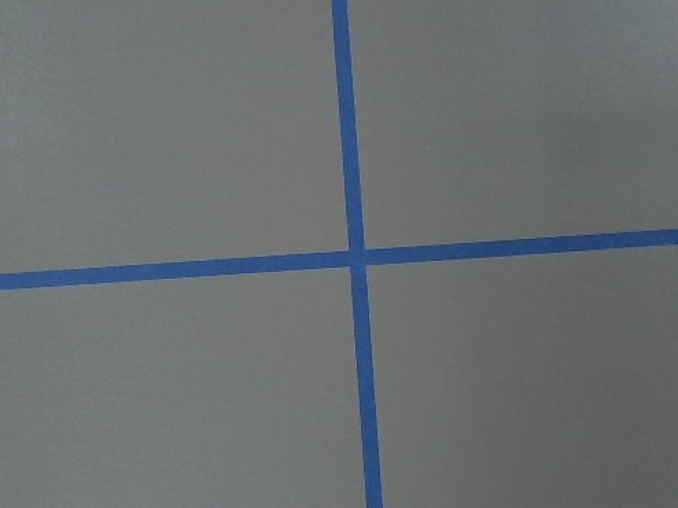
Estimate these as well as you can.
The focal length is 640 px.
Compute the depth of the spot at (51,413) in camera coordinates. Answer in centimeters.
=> About 38.7cm
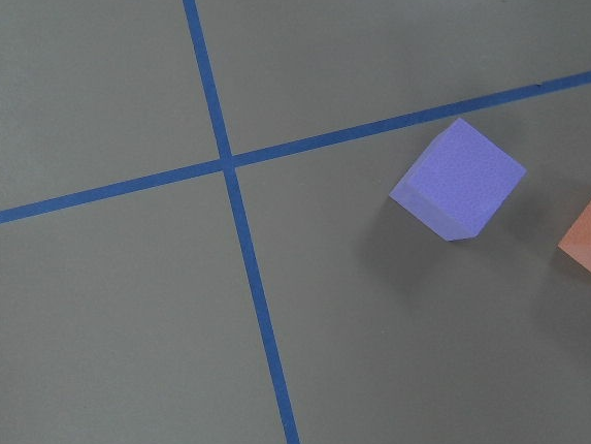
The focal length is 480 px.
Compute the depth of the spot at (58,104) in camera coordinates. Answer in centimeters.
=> About 39.0cm
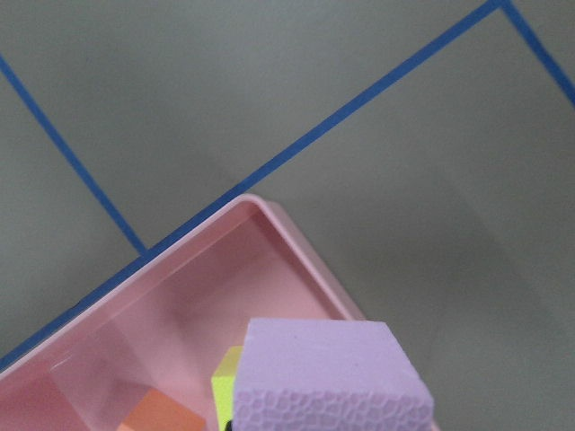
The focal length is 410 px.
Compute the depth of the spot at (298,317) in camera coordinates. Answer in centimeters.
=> About 38.8cm
